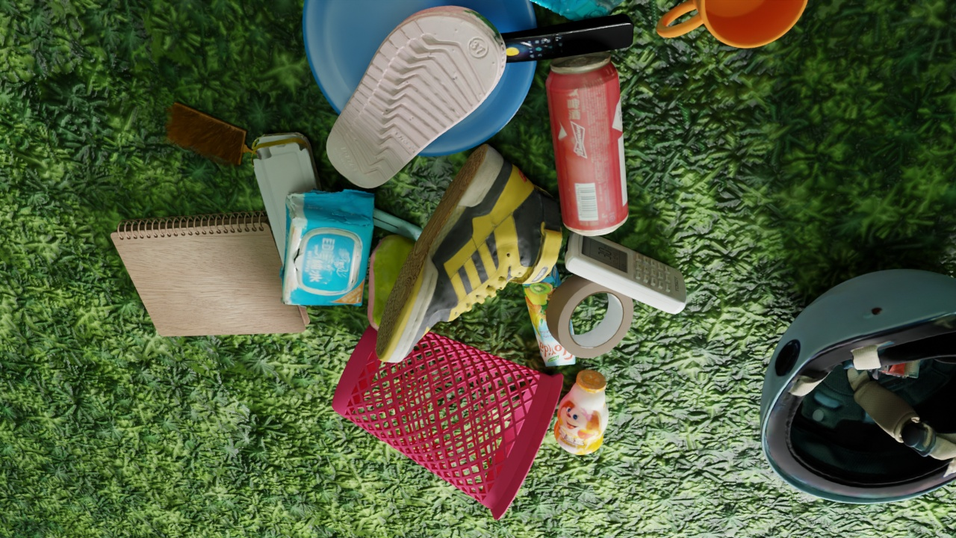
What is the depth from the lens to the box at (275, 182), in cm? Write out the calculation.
Opposite edges: (257, 138), (282, 265)
True size across the view ≈ 14.5 cm
Size in the image = √((282 - 257)² + (265 - 138)²) = 129 px
Focal length ≈ 690 px
Distance from the camera = focal length × true size / size in the image = 690 × 14.5 / 129 = 77.6 cm
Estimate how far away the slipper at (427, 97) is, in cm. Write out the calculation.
Opposite edges: (335, 169), (484, 20)
True size across the view ≈ 19.5 cm
Size in the image = √((484 - 335)² + (169 - 20)²) = 211 px
Distance from the camera = focal length × true size / size in the image = 690 × 19.5 / 211 = 63.8 cm
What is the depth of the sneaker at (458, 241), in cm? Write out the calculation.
Opposite edges: (504, 158), (381, 362)
True size across the view ≈ 24.2 cm
Size in the image = √((504 - 381)² + (362 - 158)²) = 238 px
Distance from the camera = focal length × true size / size in the image = 690 × 24.2 / 238 = 70.2 cm
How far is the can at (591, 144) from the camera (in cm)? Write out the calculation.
Opposite edges: (578, 55), (601, 235)
True size across the view ≈ 17.4 cm
Size in the image = √((601 - 578)² + (235 - 55)²) = 181 px
Distance from the camera = focal length × true size / size in the image = 690 × 17.4 / 181 = 66.3 cm
